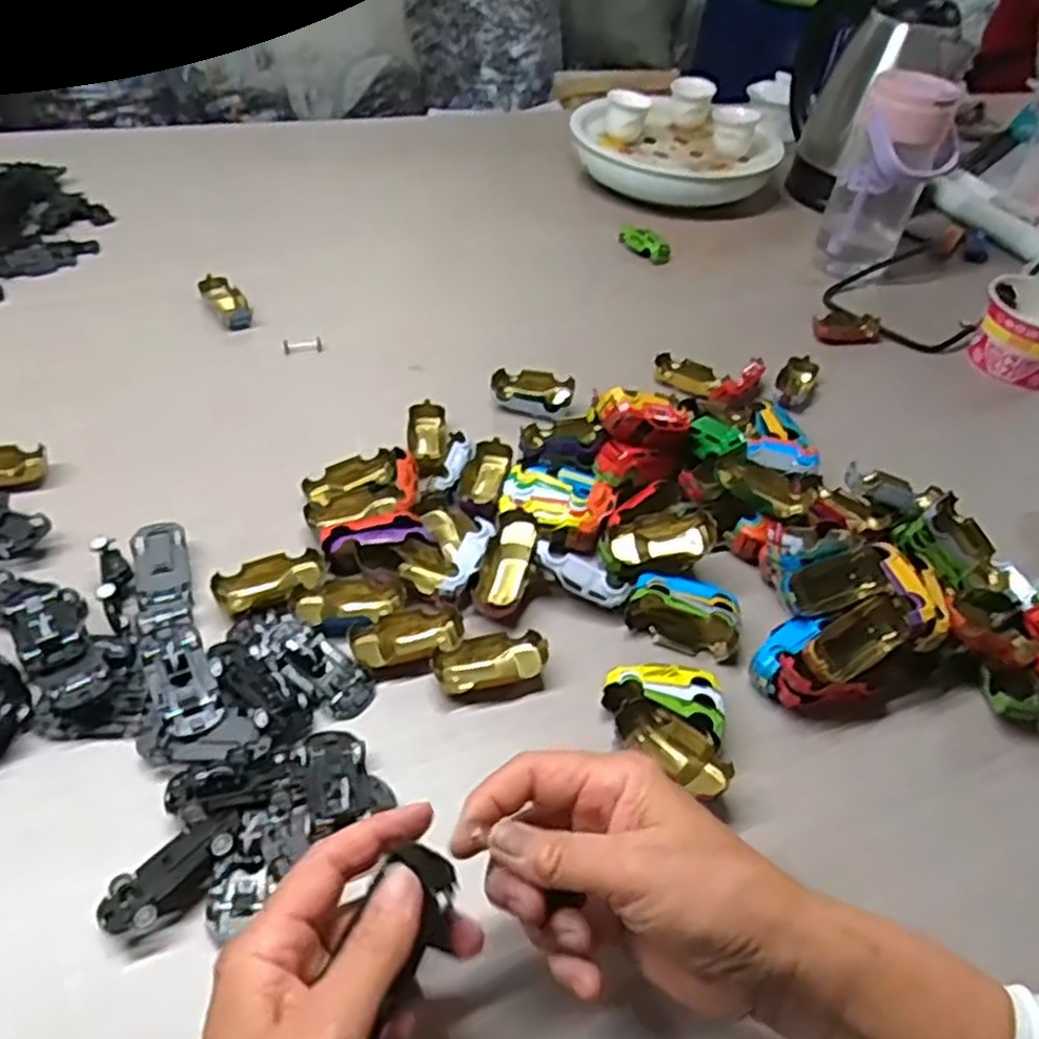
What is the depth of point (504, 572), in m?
0.483
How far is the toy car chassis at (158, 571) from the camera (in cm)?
46.8
